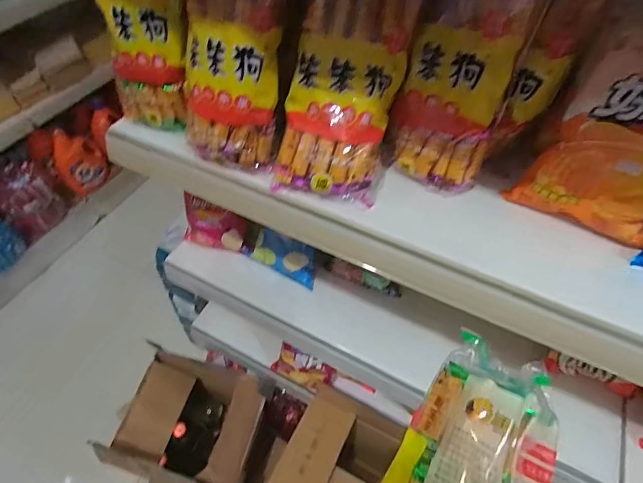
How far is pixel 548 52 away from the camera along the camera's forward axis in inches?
17.57

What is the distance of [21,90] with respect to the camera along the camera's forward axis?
1.223 m

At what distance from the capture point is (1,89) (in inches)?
45.30

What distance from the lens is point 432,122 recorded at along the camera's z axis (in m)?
0.483

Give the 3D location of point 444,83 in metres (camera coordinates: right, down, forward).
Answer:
(0.134, -0.175, 0.457)

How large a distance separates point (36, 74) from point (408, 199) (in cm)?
132.6

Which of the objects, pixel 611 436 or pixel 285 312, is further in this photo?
pixel 285 312

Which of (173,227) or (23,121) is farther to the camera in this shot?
(23,121)

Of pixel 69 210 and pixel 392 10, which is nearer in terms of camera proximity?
pixel 392 10

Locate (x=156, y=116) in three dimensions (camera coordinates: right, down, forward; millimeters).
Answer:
(-235, -177, 552)

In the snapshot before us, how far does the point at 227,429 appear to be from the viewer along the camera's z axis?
82.5cm

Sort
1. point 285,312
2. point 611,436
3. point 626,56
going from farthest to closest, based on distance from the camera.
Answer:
point 285,312 → point 611,436 → point 626,56

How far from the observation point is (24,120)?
1255mm

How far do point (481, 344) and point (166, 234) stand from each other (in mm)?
867

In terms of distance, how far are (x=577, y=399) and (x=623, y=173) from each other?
450 millimetres

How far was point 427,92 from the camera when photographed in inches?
18.52

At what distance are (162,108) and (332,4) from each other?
0.266 metres

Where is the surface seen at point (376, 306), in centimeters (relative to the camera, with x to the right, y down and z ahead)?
(13.8, 16.8, 104.7)

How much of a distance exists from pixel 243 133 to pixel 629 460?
0.790 meters

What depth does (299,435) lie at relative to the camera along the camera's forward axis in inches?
35.09

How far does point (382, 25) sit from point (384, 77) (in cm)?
5.1

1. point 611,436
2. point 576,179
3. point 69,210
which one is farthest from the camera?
point 69,210

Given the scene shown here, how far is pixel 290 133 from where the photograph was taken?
48.3cm
